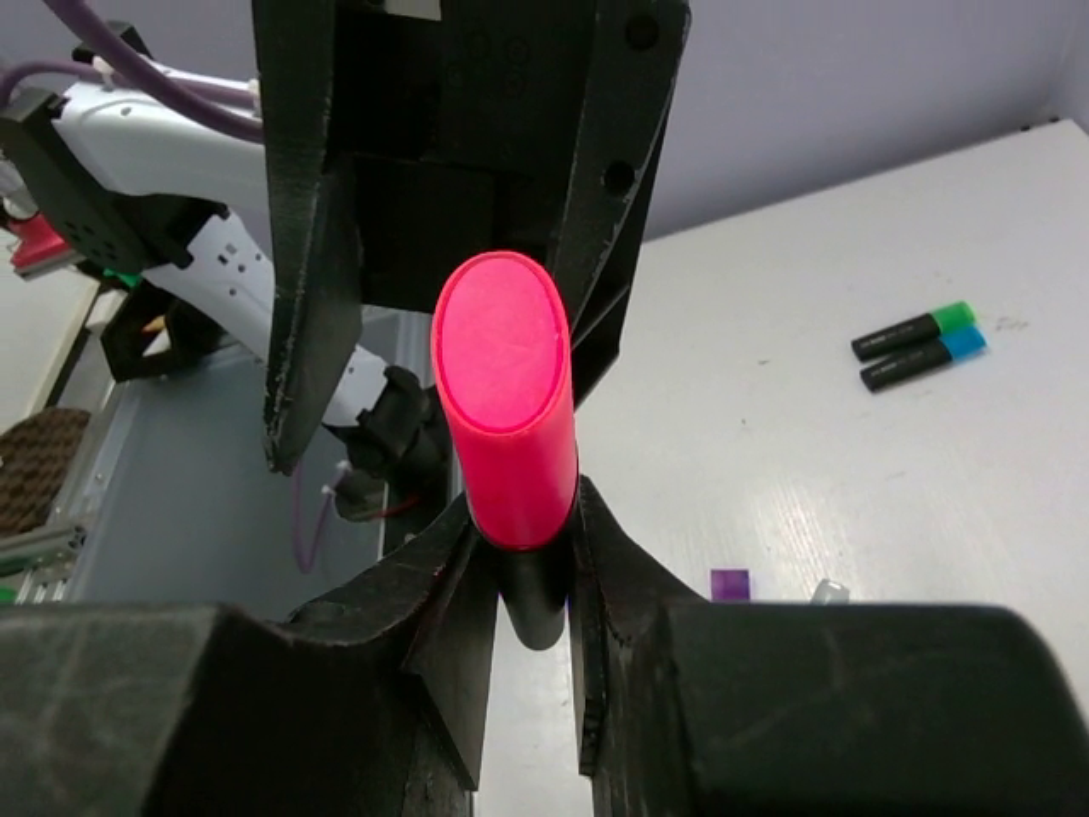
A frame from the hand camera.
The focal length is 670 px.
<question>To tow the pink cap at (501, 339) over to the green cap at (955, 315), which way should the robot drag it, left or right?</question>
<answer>right</answer>
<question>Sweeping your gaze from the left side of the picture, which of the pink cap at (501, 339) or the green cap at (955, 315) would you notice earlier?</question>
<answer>the pink cap</answer>
